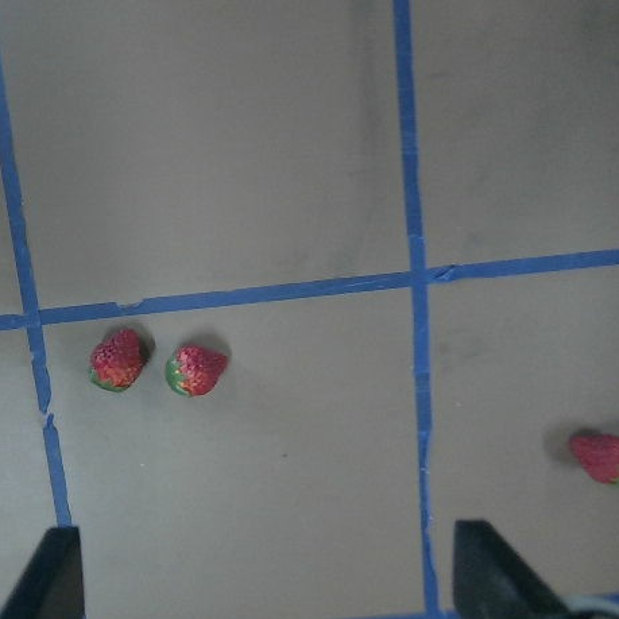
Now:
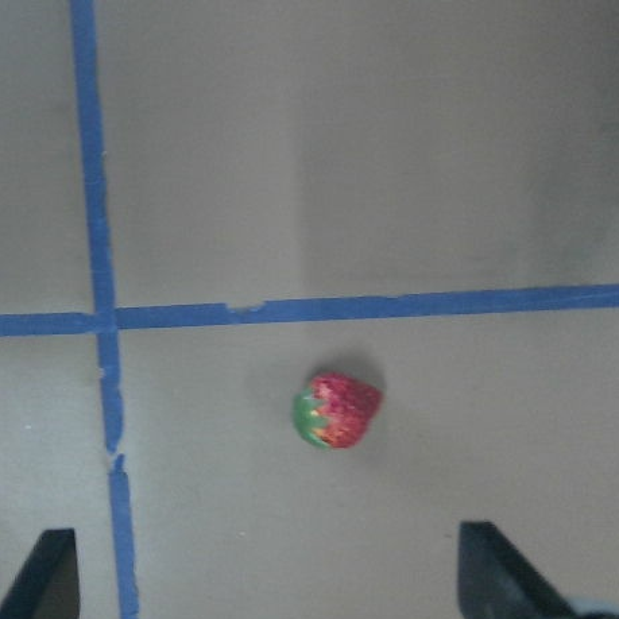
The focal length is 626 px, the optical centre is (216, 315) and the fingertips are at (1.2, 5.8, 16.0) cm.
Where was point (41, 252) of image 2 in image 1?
out of view
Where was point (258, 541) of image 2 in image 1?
[153, 469]
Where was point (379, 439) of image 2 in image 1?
[230, 389]
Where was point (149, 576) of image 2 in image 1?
[77, 502]
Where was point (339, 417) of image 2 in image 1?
[193, 373]
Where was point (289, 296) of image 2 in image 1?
[158, 294]
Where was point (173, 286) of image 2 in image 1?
[78, 292]
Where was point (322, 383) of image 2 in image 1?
[182, 351]
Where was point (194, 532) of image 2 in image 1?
[107, 466]
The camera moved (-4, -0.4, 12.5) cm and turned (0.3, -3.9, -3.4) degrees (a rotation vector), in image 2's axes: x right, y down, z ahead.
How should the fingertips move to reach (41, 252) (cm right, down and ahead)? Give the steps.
Same point in image 1: out of view, so can't triangulate
Estimated depth ≈ 27.5 cm
Right of the camera = (x − centre x) × depth / focal length = (41 − 216) × 27.5 / 626 = -7.7 cm
Down from the camera = (y − centre y) × depth / focal length = (252 − 315) × 27.5 / 626 = -2.8 cm
From the fingertips = (right, down, depth) − fingertips = (-7.7, -2.8, 27.5) − (1.2, 5.8, 16.0) = (-8.9, -8.6, 11.5) cm
Between the fingers? no
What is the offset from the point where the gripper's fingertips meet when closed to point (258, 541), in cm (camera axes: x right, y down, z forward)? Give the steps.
Same point in image 1: (153, 469)
Lens distortion: small
With the camera's turn undone = (153, 469) rotated by (-0.3, 3.9, 3.4) degrees = (187, 469)
Shift in y = 469 − 541 = -72 px
Pixels from centre = 469 − 315 = 154 px
Depth = (focal length × move down − pixels from centre × move ahead) / shift = (626 × (-0.4) − 154 × 12.5) / (-72) = (-250.4 − 1925) / (-72) = -2175.4 / (-72) = 30.2 cm
Right of the camera = (x − centre x) × depth / focal length = (258 − 216) × 30.2 / 626 = 2.0 cm
Down from the camera = (y − centre y) × depth / focal length = (541 − 315) × 30.2 / 626 = 10.9 cm
From the fingertips = (right, down, depth) − fingertips = (2.0, 10.9, 30.2) − (1.2, 5.8, 16.0) = (0.8, 5.1, 14.2) cm
Between the fingers? no
